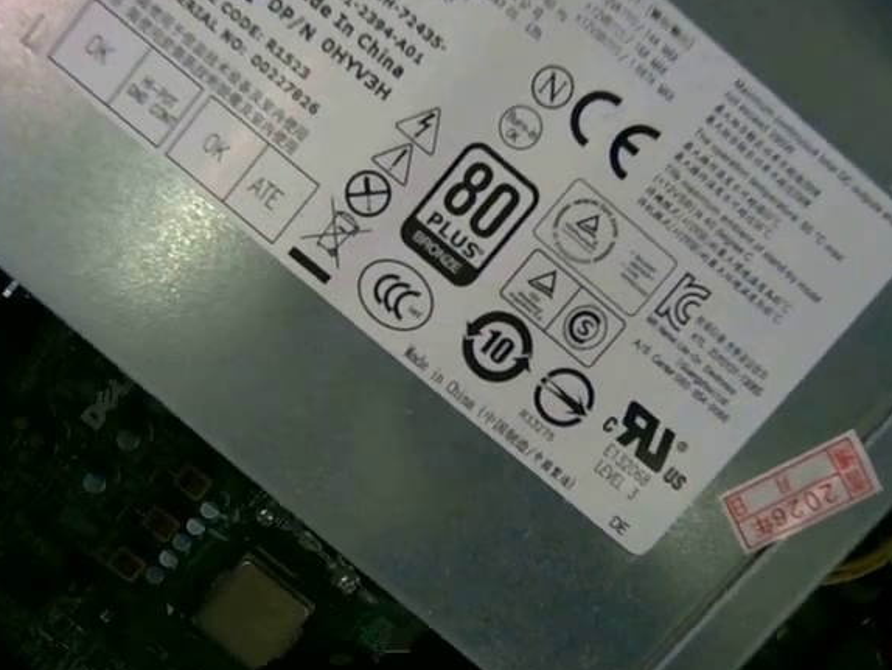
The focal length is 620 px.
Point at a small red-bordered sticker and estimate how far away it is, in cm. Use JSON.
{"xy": [830, 478], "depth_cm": 6.1}
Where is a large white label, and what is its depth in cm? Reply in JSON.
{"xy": [510, 162], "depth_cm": 5.9}
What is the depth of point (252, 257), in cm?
6.0
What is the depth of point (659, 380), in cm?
6.0
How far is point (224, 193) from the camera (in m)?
0.059
